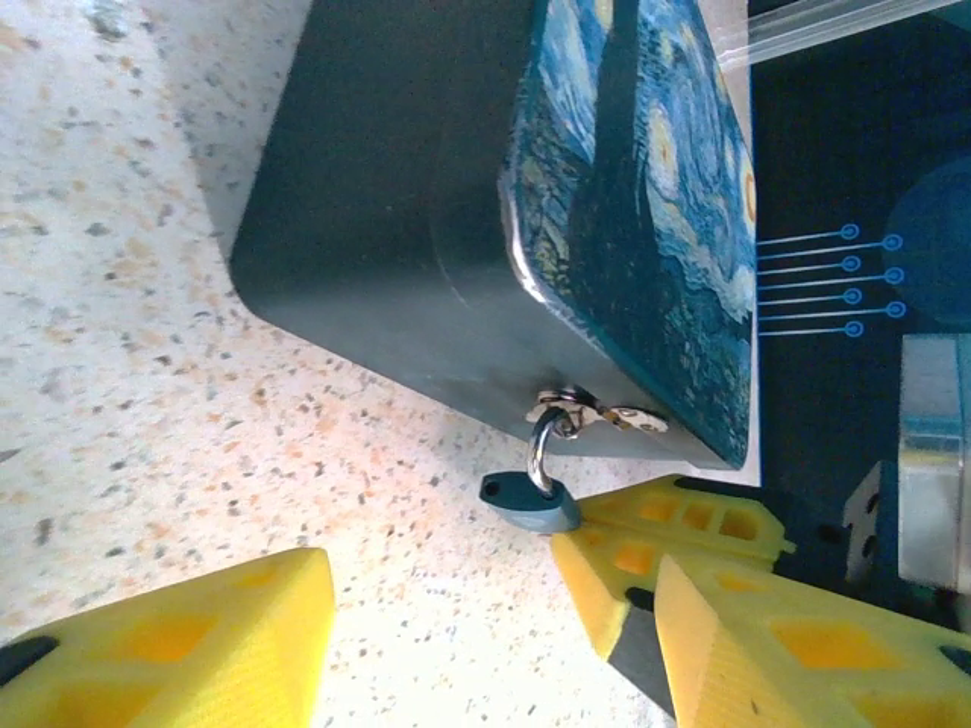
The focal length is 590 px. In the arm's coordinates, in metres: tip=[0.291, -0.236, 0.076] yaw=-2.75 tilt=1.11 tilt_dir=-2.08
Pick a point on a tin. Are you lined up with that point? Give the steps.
Tin: at (636, 182)
Spot straight below the gripper: (240, 537)
Offset right in the image ≈ 0.037 m
Offset up in the image ≈ 0.077 m
Image right, in the arm's axes = (cos(yaw), sin(yaw)) = (cos(-2.75), sin(-2.75)) = (-0.924, -0.382)
Image up, in the arm's axes = (-sin(yaw), cos(yaw)) = (0.382, -0.924)
Move = offset right × image right + offset up × image up = 0.037 × (-0.924, -0.382) + 0.077 × (0.382, -0.924) = (-0.005, -0.085) m
New position = tip + move = (0.291, -0.236) + (-0.005, -0.085) = (0.286, -0.321) m
Distance to move = √((-0.005)² + (-0.085)²) = 0.085 m
Lined up (within 0.02 m)? 0.085 ≥ 0.02, so no
